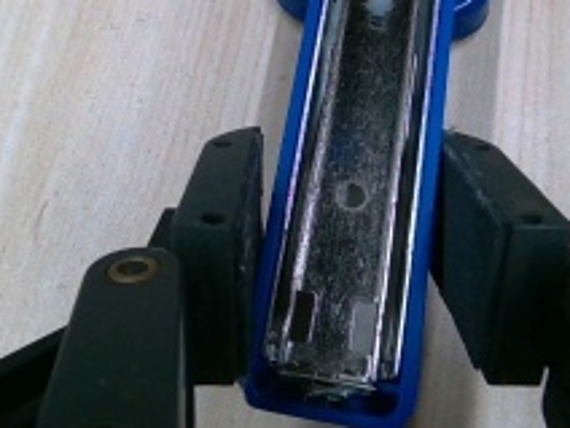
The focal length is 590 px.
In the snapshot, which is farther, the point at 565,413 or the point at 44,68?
the point at 44,68

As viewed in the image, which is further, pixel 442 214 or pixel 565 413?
pixel 442 214

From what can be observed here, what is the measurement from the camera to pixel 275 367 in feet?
0.270

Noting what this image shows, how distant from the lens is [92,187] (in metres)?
0.133

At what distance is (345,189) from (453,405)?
0.180 feet

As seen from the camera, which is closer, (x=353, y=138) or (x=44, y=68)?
(x=353, y=138)

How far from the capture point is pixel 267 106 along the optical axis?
0.442ft

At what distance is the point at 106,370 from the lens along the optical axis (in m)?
0.057

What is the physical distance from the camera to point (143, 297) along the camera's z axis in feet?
0.221

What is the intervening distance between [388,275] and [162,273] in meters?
0.033

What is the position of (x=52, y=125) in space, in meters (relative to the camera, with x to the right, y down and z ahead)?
(-0.054, -0.021, 0.138)

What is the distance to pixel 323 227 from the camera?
0.088m

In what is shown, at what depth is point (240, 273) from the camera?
0.254ft

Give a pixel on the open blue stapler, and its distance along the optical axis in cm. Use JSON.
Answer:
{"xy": [372, 127], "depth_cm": 9.1}

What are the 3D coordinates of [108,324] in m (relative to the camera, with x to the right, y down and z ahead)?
(-0.019, 0.012, 0.063)

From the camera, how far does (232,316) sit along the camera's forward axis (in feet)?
0.254

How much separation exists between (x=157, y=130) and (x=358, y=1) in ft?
0.195
